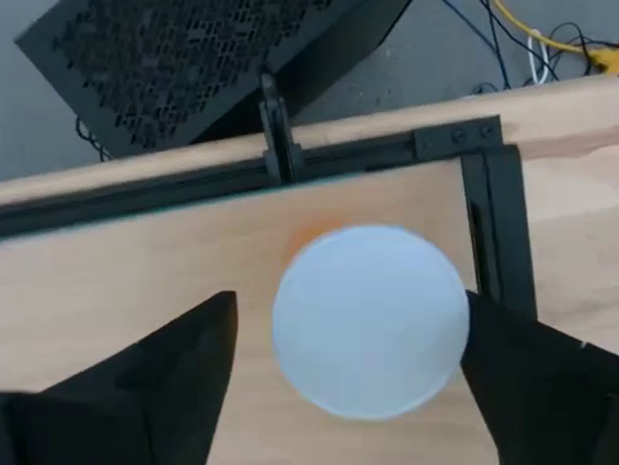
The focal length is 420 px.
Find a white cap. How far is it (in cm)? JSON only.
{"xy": [370, 318], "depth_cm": 8.7}
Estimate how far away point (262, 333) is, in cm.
15.5
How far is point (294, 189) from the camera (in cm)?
14.9
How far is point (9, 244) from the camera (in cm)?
14.5
